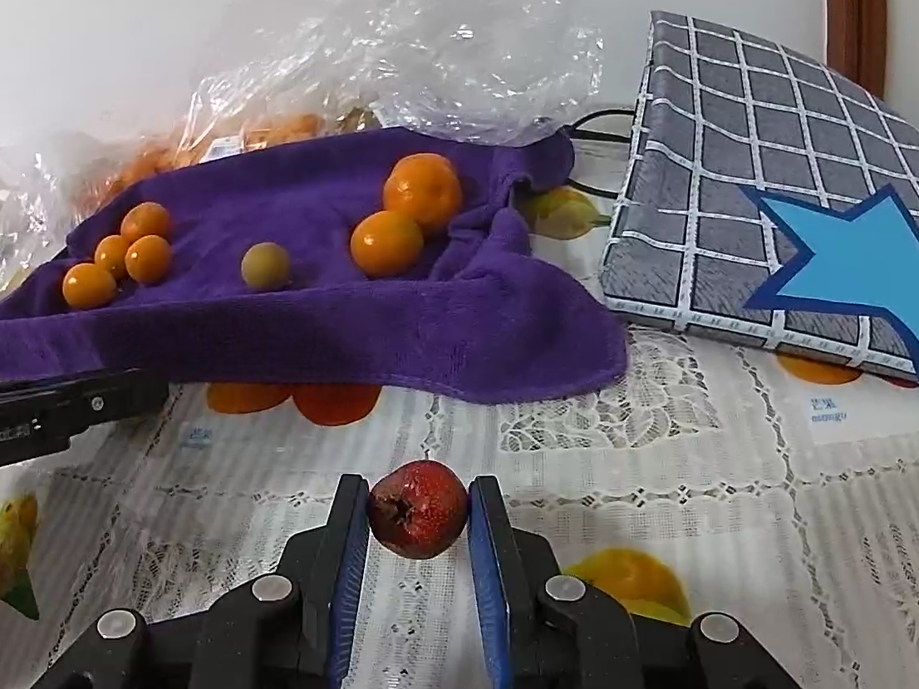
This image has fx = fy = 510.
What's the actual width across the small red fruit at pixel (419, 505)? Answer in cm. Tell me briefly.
The small red fruit at pixel (419, 505) measures 2.3 cm across.
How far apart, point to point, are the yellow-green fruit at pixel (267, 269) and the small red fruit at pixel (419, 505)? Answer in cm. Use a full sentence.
The estimated distance from the small red fruit at pixel (419, 505) to the yellow-green fruit at pixel (267, 269) is 17.6 cm.
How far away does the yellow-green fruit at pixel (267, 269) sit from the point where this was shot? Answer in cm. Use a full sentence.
Measured from the camera, the yellow-green fruit at pixel (267, 269) is 24.8 cm away.
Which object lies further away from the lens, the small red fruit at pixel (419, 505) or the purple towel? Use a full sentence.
Of the small red fruit at pixel (419, 505) and the purple towel, the more remote from the camera is the purple towel.
